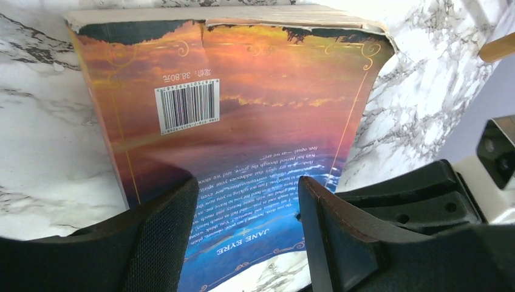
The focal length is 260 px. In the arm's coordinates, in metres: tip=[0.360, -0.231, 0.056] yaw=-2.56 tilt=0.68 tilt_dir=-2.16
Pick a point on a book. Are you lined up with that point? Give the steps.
Book: pixel (229, 87)
Where the gripper would land if lowered vertically: (236, 171)
Gap right in the picture: about -0.003 m
Gap up in the picture: about 0.055 m
Picture right, in the arm's axes = (cos(yaw), sin(yaw)) = (cos(-2.56), sin(-2.56)) = (-0.836, -0.549)
Picture up, in the arm's axes = (-sin(yaw), cos(yaw)) = (0.549, -0.836)
Move = gap right * picture right + gap up * picture up = -0.003 * (-0.836, -0.549) + 0.055 * (0.549, -0.836) = (0.033, -0.044) m
New position = tip + move = (0.360, -0.231) + (0.033, -0.044) = (0.393, -0.275) m
Length of the move = sqrt(0.033^2 + (-0.044)^2) = 0.055 m
Lined up (within 0.02 m)? 0.055 >= 0.02, so no
